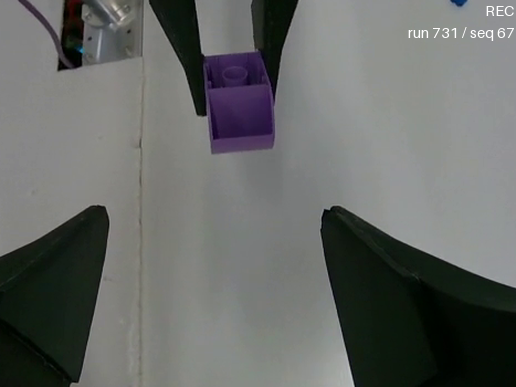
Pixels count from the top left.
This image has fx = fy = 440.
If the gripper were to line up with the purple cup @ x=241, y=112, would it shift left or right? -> right
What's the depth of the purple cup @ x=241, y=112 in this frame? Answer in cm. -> 21.7 cm
